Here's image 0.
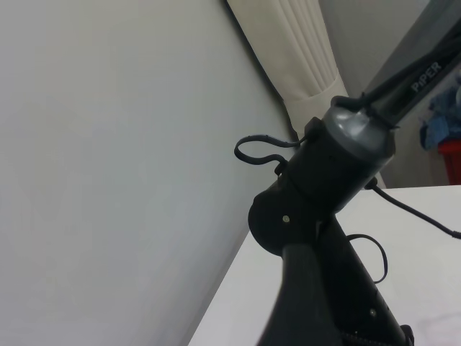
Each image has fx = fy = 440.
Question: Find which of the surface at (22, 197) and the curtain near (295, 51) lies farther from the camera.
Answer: The curtain near (295, 51).

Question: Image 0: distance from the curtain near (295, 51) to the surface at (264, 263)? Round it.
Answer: Around 46 centimetres.

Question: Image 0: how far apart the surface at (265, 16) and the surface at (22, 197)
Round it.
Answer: Around 60 centimetres.

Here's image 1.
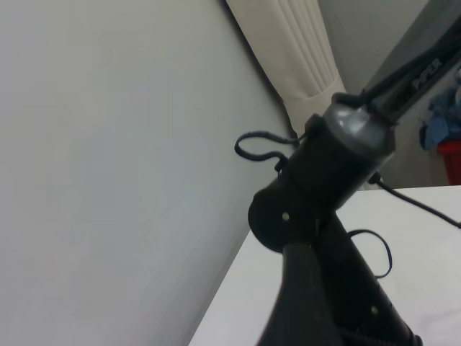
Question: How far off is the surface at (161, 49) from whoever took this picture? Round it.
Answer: Around 76 centimetres.

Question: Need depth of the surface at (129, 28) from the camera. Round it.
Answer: Around 71 centimetres.

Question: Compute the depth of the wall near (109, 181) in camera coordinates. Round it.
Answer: Around 66 centimetres.

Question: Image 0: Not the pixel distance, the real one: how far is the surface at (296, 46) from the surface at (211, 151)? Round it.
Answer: Around 30 centimetres.

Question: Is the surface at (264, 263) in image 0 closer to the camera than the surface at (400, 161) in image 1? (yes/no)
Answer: Yes.

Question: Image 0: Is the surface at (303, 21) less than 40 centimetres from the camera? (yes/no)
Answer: No.

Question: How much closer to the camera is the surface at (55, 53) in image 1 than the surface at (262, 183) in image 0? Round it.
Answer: 42 centimetres.

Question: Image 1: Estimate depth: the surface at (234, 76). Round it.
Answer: Around 94 centimetres.

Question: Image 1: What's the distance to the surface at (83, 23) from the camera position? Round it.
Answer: Around 64 centimetres.

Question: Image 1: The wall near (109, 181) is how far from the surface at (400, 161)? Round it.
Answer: Around 96 centimetres.

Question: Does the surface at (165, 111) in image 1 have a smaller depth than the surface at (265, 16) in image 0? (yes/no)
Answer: Yes.

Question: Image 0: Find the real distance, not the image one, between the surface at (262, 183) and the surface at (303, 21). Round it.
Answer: Around 36 centimetres.

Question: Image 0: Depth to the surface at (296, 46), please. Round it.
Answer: Around 94 centimetres.

